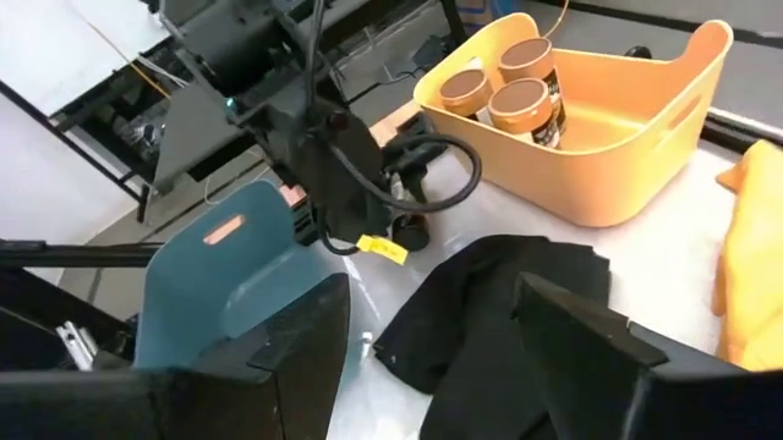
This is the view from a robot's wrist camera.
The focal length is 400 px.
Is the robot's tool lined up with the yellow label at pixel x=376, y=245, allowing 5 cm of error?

no

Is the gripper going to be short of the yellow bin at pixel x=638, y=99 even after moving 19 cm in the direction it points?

yes

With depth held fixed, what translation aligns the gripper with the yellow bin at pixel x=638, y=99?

right 24.3 cm / up 2.9 cm

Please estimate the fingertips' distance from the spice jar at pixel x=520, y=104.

~31.6 cm

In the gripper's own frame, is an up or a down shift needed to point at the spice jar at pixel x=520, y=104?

up

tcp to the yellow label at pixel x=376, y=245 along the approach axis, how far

~21.1 cm

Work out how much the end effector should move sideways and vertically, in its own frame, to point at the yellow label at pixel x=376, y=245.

left 3.1 cm / down 8.2 cm

